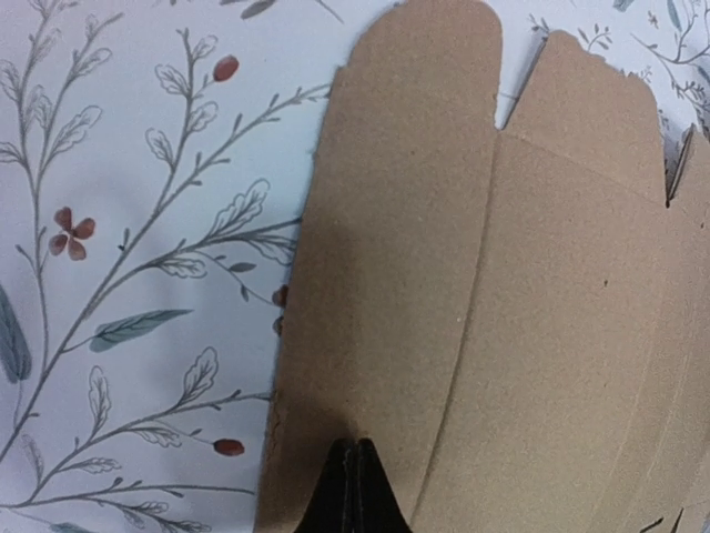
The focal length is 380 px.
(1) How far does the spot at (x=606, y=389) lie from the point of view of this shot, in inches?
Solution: The camera is 4.5 in from the spot at (x=606, y=389).
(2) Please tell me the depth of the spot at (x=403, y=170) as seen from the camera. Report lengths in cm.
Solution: Approximately 9.6 cm.
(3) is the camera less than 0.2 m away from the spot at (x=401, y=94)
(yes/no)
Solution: yes
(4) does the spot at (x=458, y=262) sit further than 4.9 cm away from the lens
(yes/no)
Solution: yes
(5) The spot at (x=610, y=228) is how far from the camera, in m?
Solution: Close to 0.111 m.
